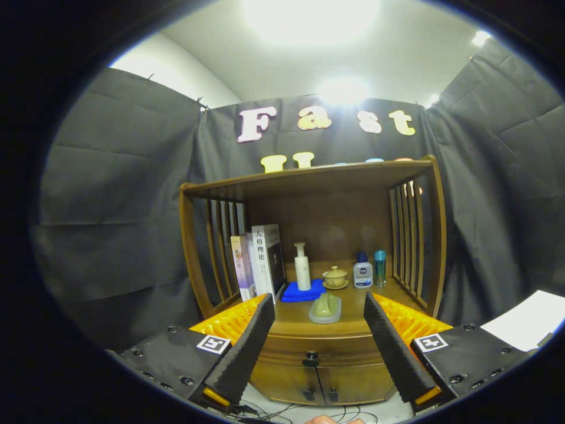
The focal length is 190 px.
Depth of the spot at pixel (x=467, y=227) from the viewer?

26.9 inches.

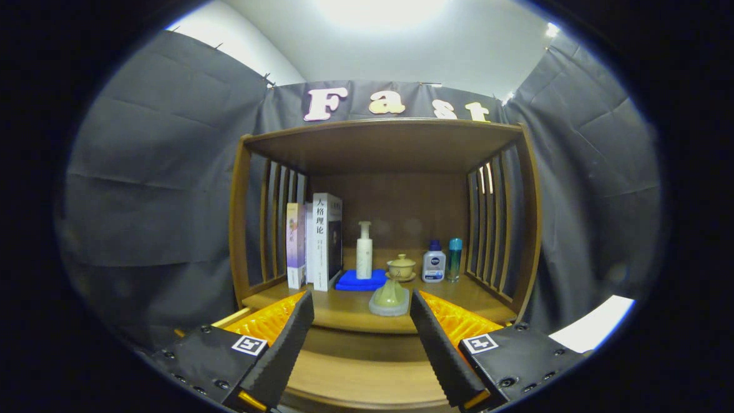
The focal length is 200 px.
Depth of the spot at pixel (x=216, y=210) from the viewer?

29.3 inches.

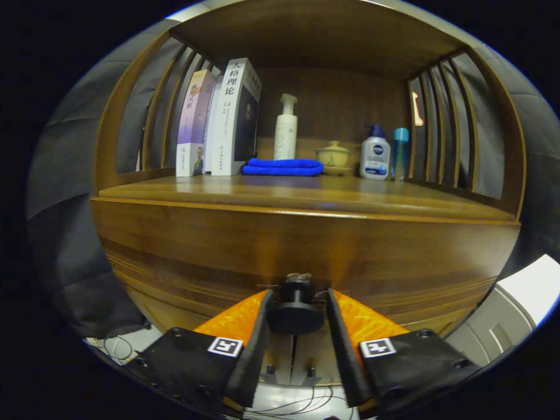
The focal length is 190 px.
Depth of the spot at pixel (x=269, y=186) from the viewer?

7.2 inches.

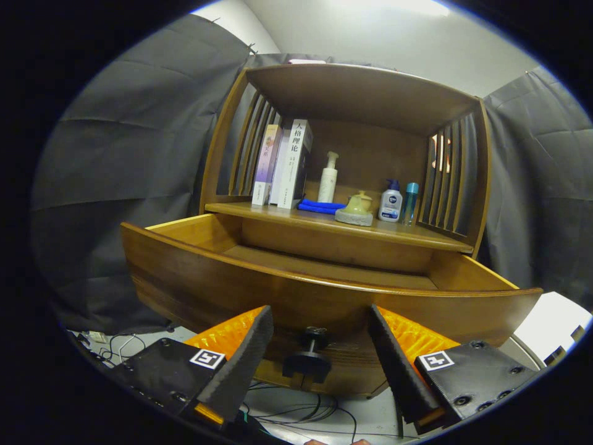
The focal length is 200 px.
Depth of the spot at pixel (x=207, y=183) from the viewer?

14.3 inches.

